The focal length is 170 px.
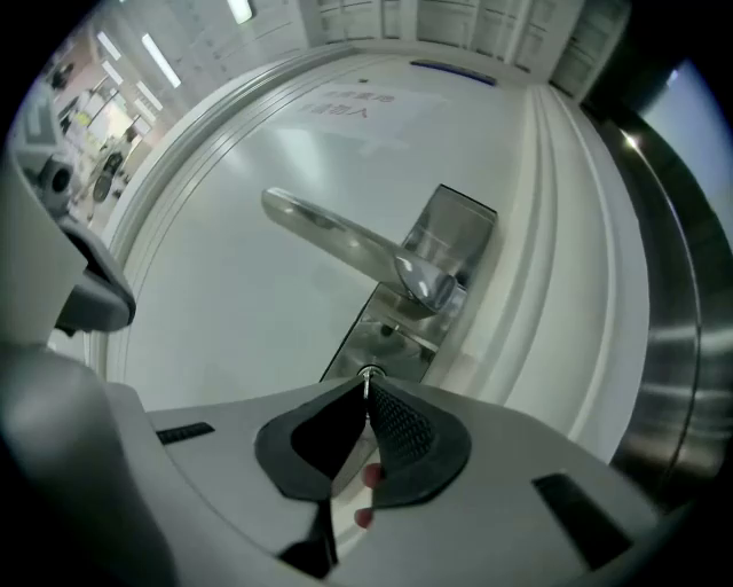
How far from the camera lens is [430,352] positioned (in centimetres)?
13.2

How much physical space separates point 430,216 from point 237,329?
0.799 ft

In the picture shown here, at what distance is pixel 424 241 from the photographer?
16.5 centimetres

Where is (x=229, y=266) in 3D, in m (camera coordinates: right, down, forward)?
(-0.173, -0.032, 0.184)

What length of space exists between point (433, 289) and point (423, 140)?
26.3 centimetres

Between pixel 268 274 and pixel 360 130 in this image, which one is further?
pixel 360 130

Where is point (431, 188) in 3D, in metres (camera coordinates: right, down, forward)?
(0.076, -0.122, 0.180)

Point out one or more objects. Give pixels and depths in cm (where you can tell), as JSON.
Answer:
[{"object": "silvery key", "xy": [369, 374]}, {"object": "lock plate", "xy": [392, 337], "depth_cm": 13.9}, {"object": "white door", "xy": [228, 308], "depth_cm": 17.0}]

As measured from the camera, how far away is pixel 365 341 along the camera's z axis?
14.3 cm

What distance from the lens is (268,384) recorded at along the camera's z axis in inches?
5.78

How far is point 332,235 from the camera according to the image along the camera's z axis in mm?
98

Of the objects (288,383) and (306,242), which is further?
(306,242)

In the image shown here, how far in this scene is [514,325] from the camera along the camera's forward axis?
0.118 meters

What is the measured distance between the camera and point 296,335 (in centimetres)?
15.5

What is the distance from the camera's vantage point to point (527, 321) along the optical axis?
113mm

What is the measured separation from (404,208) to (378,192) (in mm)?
38

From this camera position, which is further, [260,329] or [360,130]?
[360,130]

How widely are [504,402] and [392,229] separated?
18.6 centimetres
